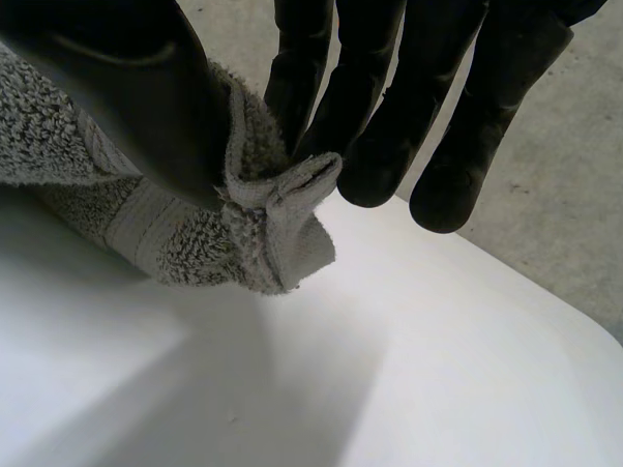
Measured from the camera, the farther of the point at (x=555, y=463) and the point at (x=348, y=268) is the point at (x=348, y=268).
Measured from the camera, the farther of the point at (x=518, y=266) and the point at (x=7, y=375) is the point at (x=518, y=266).
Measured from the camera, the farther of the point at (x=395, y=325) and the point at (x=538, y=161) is the point at (x=538, y=161).
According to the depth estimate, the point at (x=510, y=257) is 25 inches from the camera.
